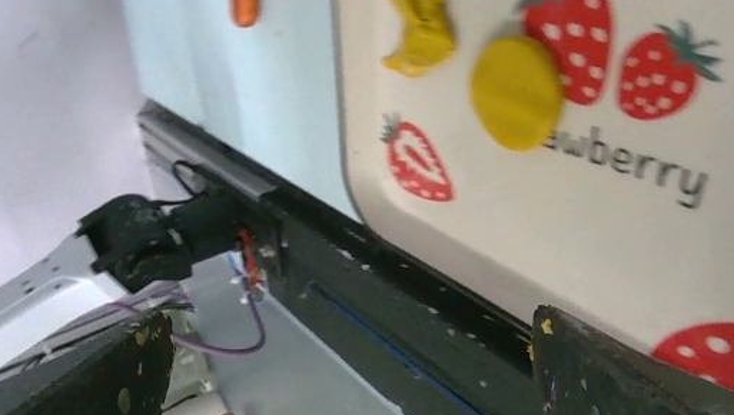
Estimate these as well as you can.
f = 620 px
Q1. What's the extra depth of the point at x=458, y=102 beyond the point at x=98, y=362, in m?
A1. Something like 0.234 metres.

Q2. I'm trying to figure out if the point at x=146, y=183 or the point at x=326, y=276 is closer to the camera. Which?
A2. Should be the point at x=326, y=276.

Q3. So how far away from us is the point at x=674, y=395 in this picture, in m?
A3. It's 0.088 metres away.

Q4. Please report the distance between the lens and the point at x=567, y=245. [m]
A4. Maybe 0.304 metres.

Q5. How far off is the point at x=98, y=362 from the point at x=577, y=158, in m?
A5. Best guess: 0.235 metres.

